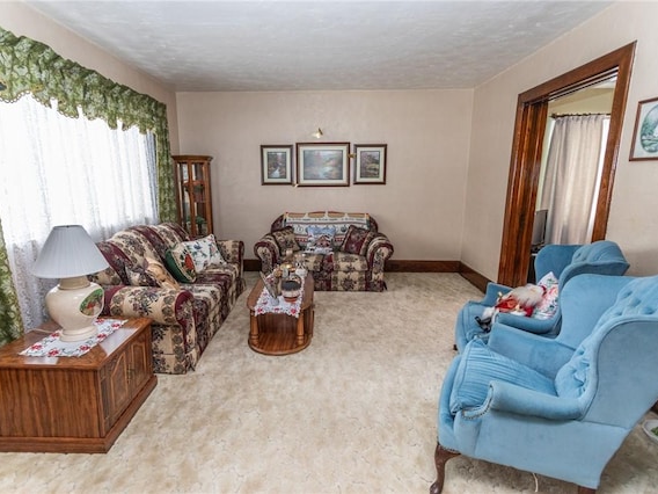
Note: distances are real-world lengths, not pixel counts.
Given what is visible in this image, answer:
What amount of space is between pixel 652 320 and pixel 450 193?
13.5ft

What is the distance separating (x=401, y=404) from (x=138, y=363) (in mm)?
1682

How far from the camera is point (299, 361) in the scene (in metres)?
2.77

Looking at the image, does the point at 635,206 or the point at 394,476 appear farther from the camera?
the point at 635,206

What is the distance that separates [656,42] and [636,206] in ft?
3.24

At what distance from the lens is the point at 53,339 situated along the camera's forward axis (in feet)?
6.43

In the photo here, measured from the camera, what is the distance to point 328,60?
11.9ft

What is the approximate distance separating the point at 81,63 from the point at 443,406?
144 inches

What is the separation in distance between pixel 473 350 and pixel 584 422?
537 millimetres

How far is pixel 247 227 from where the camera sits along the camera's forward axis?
530 cm

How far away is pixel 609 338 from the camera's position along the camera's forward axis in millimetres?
1350

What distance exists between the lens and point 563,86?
3080 millimetres

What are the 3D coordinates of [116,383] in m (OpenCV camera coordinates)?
(-1.19, 0.76, 1.94)

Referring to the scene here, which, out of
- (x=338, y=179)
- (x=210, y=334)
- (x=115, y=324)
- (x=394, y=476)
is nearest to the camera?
(x=394, y=476)

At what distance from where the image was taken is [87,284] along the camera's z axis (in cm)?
196

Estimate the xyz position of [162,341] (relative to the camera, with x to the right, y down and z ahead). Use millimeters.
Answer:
(-1187, 672, 2487)

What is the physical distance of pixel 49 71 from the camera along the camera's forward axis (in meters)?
2.46

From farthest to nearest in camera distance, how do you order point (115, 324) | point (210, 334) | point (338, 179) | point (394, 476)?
point (338, 179), point (210, 334), point (115, 324), point (394, 476)

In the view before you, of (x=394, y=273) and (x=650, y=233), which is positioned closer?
(x=650, y=233)

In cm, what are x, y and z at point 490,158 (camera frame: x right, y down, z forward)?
(197, -109, 446)

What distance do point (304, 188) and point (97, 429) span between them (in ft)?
12.9

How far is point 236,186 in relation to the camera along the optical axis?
17.0ft
